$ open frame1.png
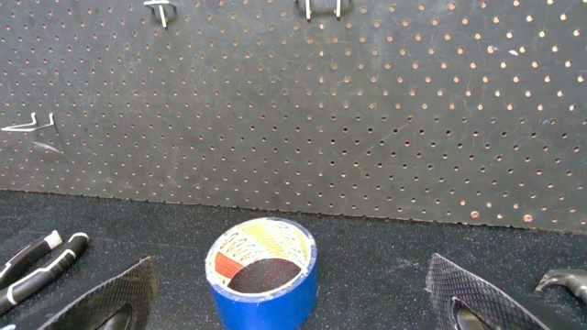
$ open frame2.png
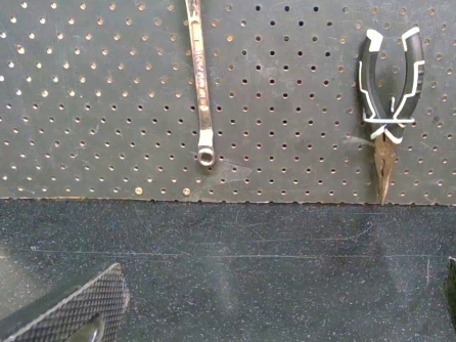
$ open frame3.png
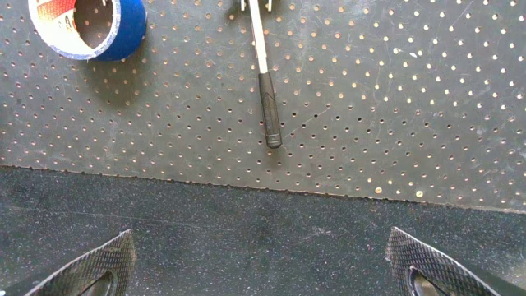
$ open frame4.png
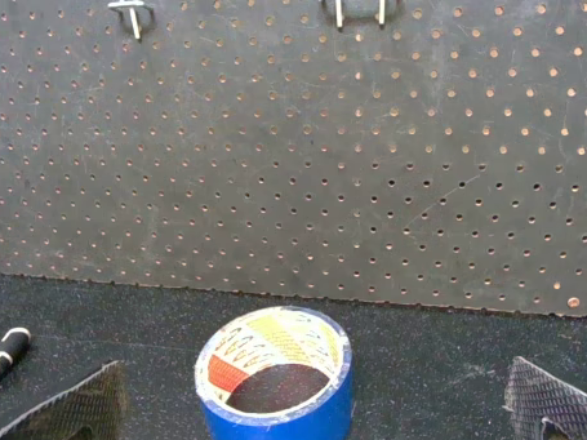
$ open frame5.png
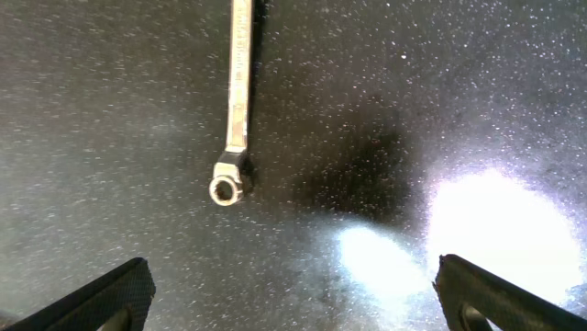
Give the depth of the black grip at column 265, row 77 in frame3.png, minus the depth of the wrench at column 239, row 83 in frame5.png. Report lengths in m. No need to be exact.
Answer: 0.14m.
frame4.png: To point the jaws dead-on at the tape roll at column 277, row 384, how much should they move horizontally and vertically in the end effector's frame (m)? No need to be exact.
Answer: 0.03m left; 0.15m down.
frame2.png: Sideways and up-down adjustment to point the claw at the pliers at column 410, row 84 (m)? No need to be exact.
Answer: 0.10m right; 0.01m up.
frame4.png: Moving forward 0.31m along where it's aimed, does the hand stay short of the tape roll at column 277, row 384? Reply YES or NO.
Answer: NO.
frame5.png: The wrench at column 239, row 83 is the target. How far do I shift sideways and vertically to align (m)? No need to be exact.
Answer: 0.03m left; 0.04m up.
